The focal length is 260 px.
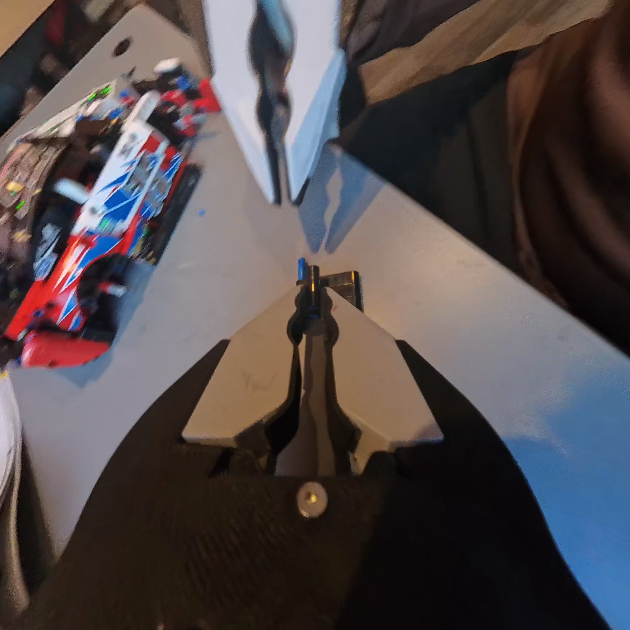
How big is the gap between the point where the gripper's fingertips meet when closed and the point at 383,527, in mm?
119

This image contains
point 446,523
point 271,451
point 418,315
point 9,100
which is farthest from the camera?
point 9,100

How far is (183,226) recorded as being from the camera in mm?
221

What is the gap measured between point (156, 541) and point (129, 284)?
229mm

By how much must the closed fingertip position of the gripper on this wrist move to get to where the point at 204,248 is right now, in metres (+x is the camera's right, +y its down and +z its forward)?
(-0.086, -0.037, 0.055)

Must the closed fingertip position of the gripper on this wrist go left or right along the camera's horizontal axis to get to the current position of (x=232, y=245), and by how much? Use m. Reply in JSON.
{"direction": "left", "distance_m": 0.061}

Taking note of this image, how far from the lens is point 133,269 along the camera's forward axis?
0.743 feet

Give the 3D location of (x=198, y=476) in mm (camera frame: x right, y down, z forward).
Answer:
(-25, 35, 57)

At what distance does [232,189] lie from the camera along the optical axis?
215mm

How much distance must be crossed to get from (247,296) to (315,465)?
4.36 inches

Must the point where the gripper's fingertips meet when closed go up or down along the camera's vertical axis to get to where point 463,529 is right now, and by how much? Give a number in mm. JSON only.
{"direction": "down", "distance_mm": 52}

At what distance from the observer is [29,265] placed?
17.3cm

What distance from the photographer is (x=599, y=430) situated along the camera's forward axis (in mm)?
107

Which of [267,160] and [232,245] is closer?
[267,160]

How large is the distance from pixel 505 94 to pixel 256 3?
25.9 centimetres

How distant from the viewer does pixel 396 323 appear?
145 mm

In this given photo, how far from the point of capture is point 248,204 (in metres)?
0.205

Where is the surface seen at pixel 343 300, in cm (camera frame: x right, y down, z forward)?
(1.3, -0.7, 11.8)

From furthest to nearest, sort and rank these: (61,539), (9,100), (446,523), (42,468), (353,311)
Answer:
(9,100)
(42,468)
(61,539)
(353,311)
(446,523)

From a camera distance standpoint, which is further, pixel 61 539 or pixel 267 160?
pixel 61 539

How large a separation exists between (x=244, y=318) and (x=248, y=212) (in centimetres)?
8.5

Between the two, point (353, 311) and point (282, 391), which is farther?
point (353, 311)

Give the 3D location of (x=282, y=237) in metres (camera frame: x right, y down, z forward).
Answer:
(-0.023, -0.054, 0.186)

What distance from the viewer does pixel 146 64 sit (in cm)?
32.2

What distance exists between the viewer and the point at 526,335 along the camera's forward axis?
0.124 meters

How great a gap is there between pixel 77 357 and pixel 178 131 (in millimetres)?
215

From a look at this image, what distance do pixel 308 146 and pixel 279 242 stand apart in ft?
0.229
